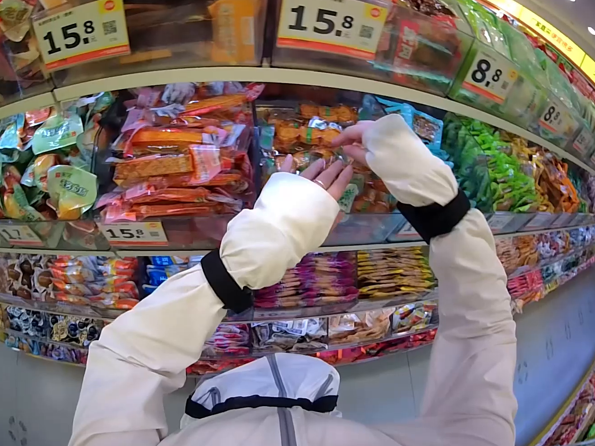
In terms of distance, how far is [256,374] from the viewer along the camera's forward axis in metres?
0.48

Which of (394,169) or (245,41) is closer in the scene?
(245,41)

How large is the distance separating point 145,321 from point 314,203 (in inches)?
8.48

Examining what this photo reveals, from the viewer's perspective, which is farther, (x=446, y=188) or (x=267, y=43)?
(x=446, y=188)

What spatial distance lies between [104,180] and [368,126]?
344 millimetres

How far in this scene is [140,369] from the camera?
8.65 inches

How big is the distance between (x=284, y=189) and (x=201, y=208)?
10.1 centimetres

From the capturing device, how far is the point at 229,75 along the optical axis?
379 mm

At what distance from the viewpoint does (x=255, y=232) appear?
251 mm

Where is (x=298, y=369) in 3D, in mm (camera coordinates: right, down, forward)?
(12, 288, 499)

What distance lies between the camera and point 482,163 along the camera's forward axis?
461mm

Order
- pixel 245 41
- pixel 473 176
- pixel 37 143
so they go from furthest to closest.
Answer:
pixel 473 176, pixel 37 143, pixel 245 41

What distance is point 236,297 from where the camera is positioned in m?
0.26

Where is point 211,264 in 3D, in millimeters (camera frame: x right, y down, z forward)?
(-82, 40, 258)

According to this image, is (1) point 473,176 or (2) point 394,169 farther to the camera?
(1) point 473,176

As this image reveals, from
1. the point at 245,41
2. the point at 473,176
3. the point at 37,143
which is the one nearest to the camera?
the point at 245,41

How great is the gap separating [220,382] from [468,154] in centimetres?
67.1

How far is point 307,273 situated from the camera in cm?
53.8

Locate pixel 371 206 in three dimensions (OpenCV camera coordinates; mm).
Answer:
(105, -23, 383)

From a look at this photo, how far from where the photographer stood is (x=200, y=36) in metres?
0.18

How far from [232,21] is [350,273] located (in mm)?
492

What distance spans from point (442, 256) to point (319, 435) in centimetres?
23.1

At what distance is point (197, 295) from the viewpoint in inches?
9.72
